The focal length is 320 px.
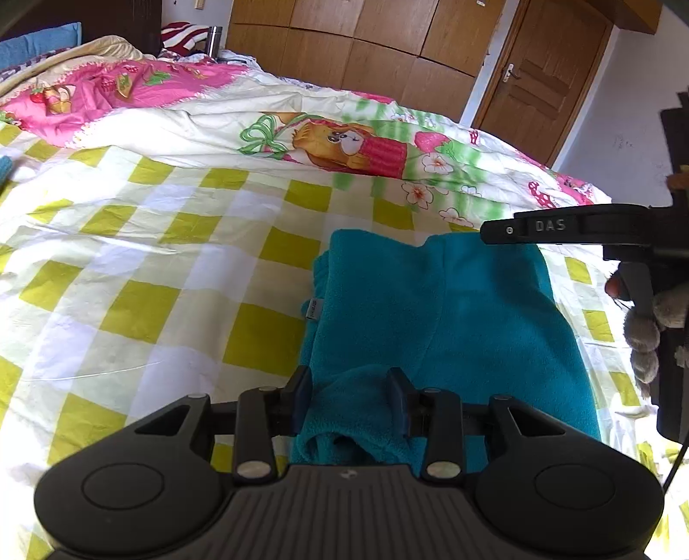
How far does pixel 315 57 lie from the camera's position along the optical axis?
1706 millimetres

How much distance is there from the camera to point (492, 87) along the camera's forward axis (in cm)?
210.8

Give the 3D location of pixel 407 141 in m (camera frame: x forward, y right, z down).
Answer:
(0.641, 0.133, -0.300)

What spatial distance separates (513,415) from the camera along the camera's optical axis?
0.264 ft

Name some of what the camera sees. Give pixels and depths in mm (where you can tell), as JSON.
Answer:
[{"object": "teal fleece garment", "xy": [453, 310]}, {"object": "bunched quilt", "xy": [345, 142], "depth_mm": 481}, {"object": "yellow-and-white checked sheet", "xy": [172, 280], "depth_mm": 243}, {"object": "grey fuzzy sleeve", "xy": [648, 341]}]

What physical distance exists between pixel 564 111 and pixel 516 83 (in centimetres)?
54.3

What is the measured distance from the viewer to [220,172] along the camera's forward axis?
1.261 feet

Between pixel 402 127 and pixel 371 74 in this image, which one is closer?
pixel 402 127

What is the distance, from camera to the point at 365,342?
17.1cm

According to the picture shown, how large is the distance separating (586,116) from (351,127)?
2955 mm

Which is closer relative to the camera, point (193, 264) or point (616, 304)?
point (193, 264)

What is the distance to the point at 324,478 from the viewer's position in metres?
0.06

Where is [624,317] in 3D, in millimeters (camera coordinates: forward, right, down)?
(376, 458, 54)

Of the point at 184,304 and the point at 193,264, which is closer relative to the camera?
the point at 184,304

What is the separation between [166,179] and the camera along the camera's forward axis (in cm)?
35.6

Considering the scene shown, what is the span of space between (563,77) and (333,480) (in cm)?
318.9

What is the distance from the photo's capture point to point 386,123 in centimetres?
64.6

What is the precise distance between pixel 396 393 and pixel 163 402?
15.0cm
